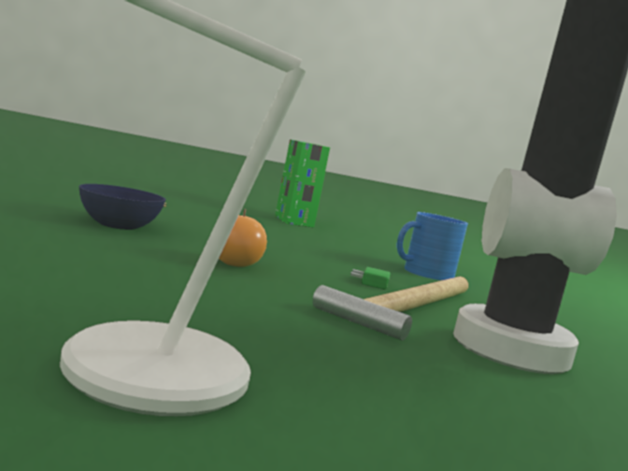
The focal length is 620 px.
Prompt: Find the distance between the charger @ x=373, y=278 and the camera. I need it in m. A rough figure will do.
Response: 0.88

Prompt: Find the distance between the point at x=469, y=264 and the camera. I need it in m. A rough figure will do.
Response: 1.27

Prompt: Find the distance between the bowl @ x=121, y=207 and the camera. I need it in m. A rough figure will do.
Response: 0.88

Prompt: Find the distance between the box @ x=302, y=183 and the camera. I need it in m. A rough figure will do.
Response: 1.30

Prompt: Find the distance between the hammer @ x=396, y=301 and the camera. I need it in m. A rough figure will do.
Response: 0.74

Prompt: Find the distance between the point at x=193, y=12 and the camera. I need it in m. A rough figure will do.
Response: 0.41

